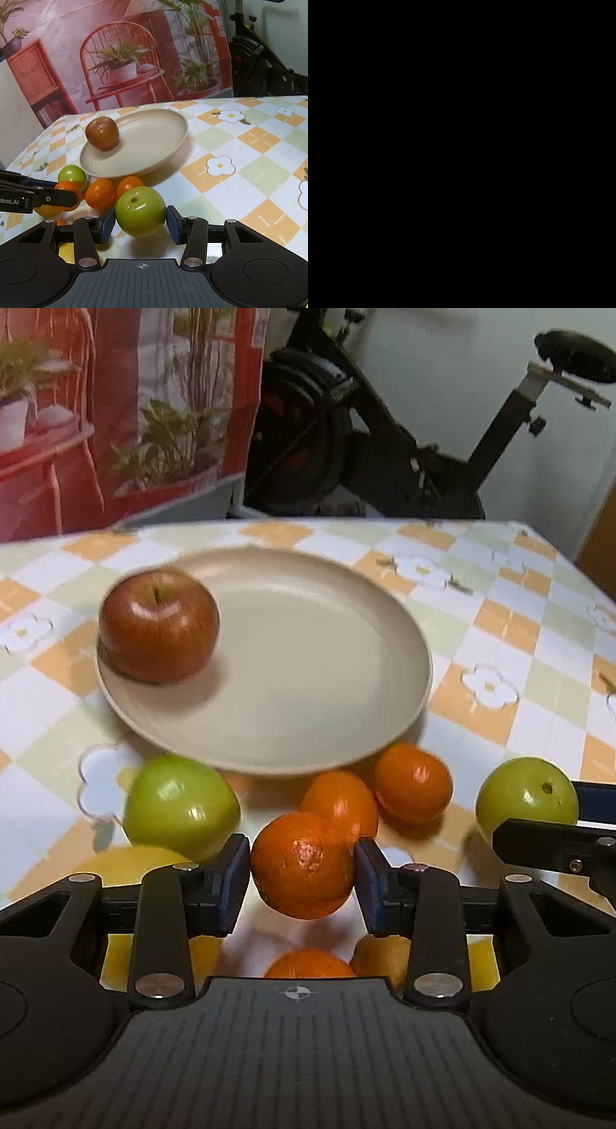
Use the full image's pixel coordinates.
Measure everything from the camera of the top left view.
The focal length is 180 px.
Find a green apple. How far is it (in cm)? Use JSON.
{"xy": [141, 211], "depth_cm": 13.0}
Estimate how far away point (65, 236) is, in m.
0.09
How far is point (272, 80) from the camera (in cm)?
80.7
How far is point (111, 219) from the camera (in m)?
0.12
